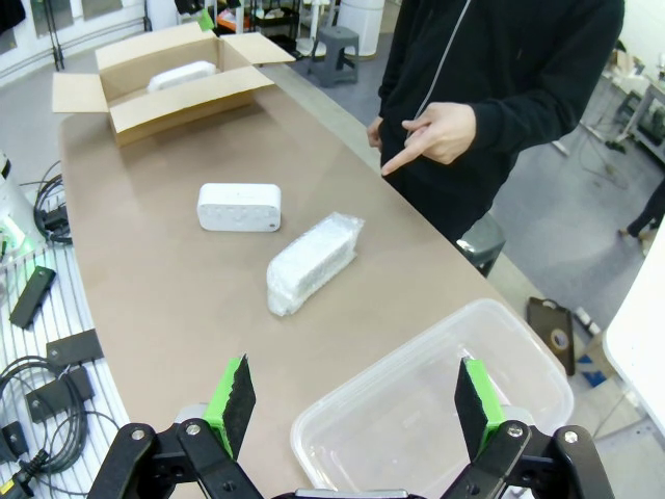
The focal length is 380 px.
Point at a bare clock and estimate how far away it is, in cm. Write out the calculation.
Position in the image: (240, 208)
Opposite edges: (196, 207), (281, 207)
Size in pixels = 281 - 196 = 85 px
Real size: about 13.6 cm
Distance = focal length * real size / size in pixels = 380 * 13.6 / 85 = 60.8 cm
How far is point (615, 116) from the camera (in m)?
3.604
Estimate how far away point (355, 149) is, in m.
2.253
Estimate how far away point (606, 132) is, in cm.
330.6
